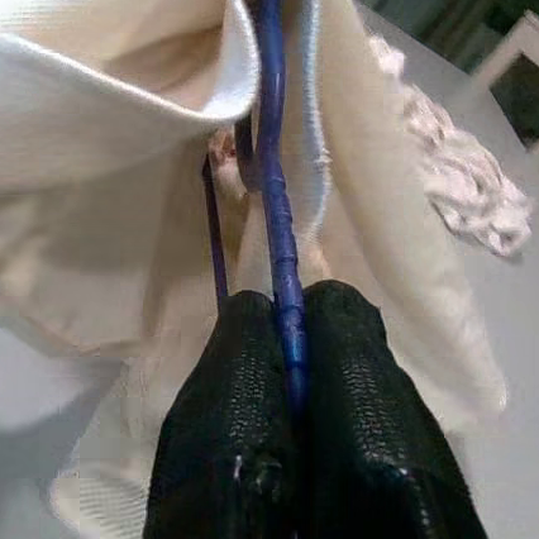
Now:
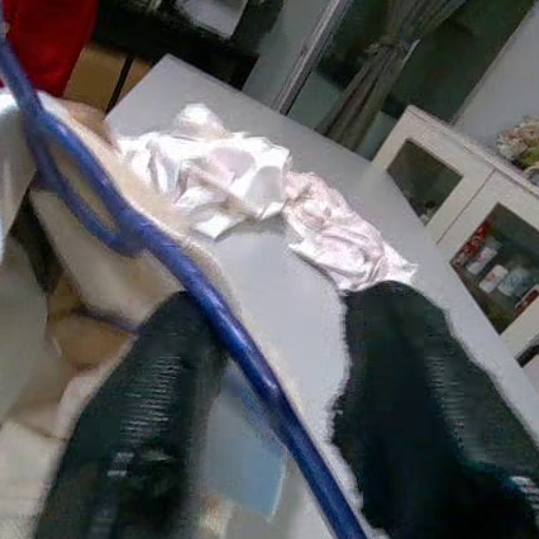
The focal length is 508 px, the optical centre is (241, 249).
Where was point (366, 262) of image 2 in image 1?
[480, 193]
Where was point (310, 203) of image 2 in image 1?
[416, 119]
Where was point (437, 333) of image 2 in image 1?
on the gripper
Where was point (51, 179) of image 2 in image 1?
moved
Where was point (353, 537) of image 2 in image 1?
on the gripper
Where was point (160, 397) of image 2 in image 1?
on the gripper
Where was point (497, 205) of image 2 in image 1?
out of view
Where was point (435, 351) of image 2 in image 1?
on the gripper
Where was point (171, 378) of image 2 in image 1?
on the gripper
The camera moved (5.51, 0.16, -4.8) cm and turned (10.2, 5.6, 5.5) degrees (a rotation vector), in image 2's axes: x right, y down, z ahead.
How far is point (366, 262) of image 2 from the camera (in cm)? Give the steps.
In image 1: (480, 193)
Lens distortion: small
Corrected for the turn = (480, 193) rotated by (-10.2, -5.6, -5.5) degrees = (419, 265)
Shift in x = 419 - 366 = 53 px
Pixels from centre = 419 - 241 = 178 px
Depth = (focal length × move right - pixels from centre × move ahead) / shift = (508 × 5.51 - 178 × (-4.8)) / 53 = (2799.08 - (-854.4)) / 53 = 3653.48 / 53 = 68.9 cm
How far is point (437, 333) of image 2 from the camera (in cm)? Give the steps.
In image 1: it moves with the camera, so can't triangulate
Estimated depth ≈ 7.5 cm
